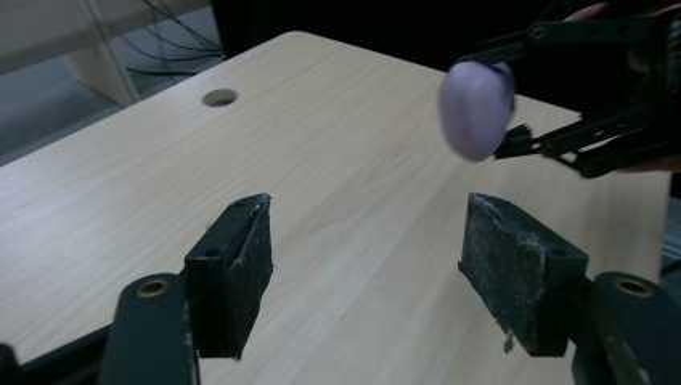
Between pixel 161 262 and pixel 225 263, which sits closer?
pixel 225 263

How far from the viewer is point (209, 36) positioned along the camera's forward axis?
5.876 ft

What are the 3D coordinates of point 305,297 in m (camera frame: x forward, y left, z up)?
(0.271, 0.026, -0.083)

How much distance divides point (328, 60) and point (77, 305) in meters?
0.479

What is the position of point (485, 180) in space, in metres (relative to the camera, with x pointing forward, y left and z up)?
(0.367, -0.156, 0.012)

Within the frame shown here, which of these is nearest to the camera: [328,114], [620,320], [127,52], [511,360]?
[620,320]

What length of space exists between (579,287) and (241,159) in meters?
0.366

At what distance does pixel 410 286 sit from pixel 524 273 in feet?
0.699

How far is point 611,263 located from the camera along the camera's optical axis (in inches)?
11.55

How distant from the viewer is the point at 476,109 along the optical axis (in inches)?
7.14

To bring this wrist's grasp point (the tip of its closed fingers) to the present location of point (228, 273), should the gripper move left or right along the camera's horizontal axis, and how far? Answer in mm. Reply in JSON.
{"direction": "left", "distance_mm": 33}

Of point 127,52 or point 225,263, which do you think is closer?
point 225,263

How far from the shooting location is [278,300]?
0.269m

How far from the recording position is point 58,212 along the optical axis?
13.35 inches

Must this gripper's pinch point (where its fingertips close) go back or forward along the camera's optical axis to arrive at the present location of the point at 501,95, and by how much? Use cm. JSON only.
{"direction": "forward", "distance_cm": 7.1}

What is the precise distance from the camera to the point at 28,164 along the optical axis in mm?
394

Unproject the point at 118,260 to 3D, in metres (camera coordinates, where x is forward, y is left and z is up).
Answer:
(0.298, 0.191, -0.060)

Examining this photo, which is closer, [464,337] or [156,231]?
[464,337]

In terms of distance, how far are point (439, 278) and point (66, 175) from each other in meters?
0.403

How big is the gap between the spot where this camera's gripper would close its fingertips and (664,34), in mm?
158

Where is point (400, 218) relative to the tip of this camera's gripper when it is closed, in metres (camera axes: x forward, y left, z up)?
(0.216, -0.048, -0.019)

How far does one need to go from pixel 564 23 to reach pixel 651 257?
25.1 centimetres

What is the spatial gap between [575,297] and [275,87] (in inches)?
19.78

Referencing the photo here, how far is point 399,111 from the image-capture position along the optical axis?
1.526 ft

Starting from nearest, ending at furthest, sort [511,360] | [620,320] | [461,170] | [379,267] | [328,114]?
[620,320] → [511,360] → [379,267] → [461,170] → [328,114]

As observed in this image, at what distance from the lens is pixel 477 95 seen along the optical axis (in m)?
0.181

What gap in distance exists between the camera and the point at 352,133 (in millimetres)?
429
